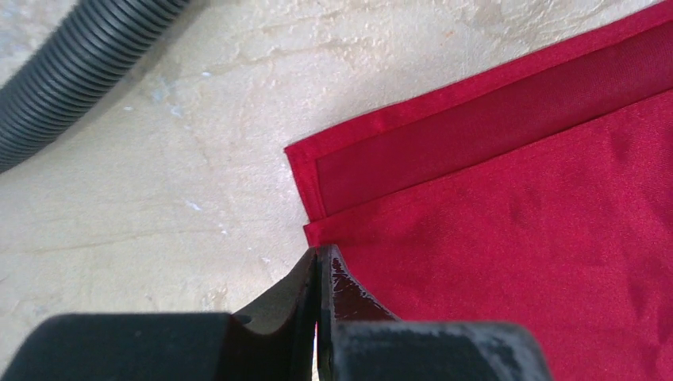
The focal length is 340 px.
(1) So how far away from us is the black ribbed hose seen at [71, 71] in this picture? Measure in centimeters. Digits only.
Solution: 12.6
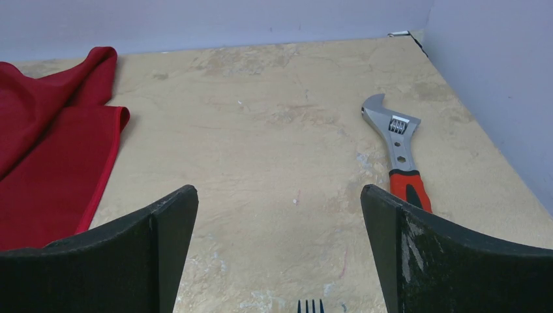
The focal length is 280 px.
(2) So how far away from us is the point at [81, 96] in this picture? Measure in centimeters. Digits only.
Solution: 36.2
